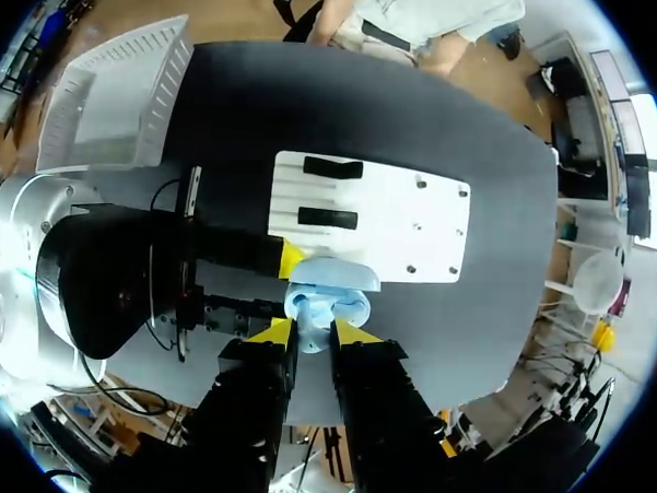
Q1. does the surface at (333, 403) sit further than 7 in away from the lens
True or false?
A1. true

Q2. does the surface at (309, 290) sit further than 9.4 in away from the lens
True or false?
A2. false

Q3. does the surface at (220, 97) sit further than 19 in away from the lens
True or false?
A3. false

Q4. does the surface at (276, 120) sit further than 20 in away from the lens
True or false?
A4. false

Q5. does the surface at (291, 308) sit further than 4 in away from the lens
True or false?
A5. true

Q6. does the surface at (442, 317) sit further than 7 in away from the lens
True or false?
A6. true

